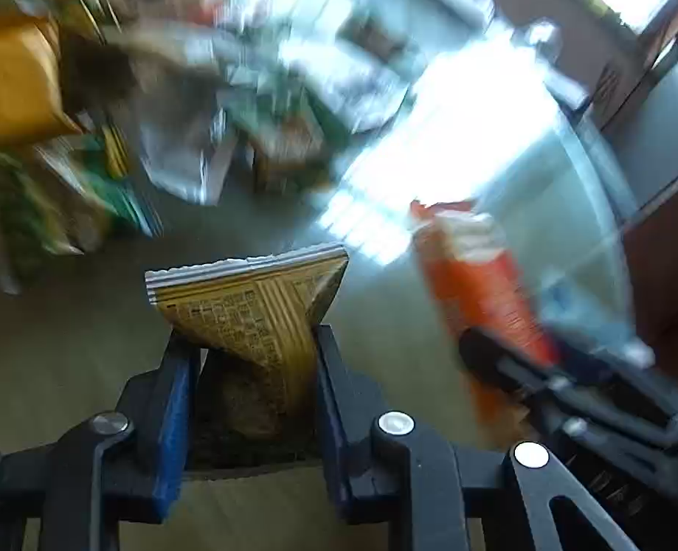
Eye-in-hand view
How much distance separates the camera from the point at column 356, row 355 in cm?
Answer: 23.4
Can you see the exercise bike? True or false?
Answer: False.
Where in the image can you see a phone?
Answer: Not in frame.
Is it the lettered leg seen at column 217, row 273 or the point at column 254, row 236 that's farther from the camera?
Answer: Not visible.
